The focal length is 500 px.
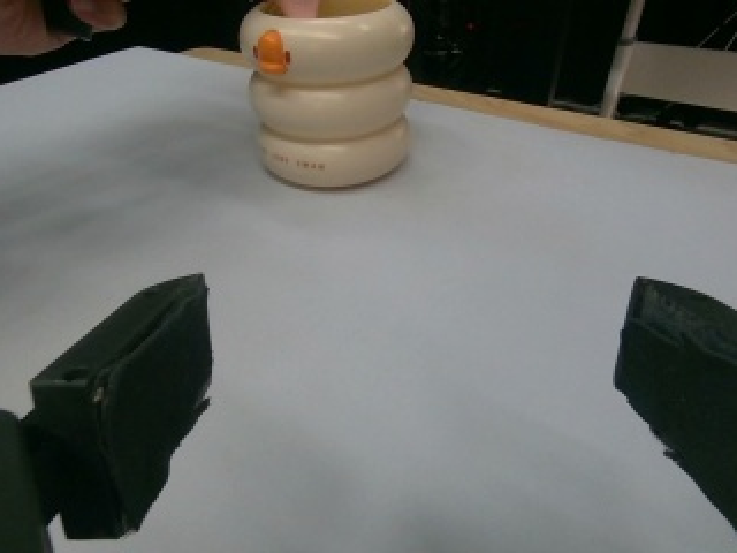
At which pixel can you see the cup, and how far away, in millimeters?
(330, 97), 278 millimeters

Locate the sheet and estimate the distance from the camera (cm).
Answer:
(452, 300), 23.5 cm

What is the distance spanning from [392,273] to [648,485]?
0.453 feet

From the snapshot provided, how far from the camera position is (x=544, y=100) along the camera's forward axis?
1.65 metres

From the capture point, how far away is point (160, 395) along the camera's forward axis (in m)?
0.07

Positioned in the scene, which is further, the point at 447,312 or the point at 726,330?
the point at 447,312

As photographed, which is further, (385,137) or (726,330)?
(385,137)

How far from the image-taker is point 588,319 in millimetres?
224

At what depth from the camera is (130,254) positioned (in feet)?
0.89

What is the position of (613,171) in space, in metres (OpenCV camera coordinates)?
(0.162, -0.069, 0.332)

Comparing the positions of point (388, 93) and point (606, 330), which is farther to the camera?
point (388, 93)

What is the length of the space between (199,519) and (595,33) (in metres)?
1.82

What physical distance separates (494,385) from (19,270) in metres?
0.25

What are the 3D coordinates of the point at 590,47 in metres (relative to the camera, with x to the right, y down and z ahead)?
(0.711, -0.734, 1.599)

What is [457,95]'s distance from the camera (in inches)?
20.02

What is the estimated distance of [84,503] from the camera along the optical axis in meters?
0.06

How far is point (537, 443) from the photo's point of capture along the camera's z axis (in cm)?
17.6

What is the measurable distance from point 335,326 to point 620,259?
15.1 cm

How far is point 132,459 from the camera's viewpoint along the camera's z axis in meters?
0.07
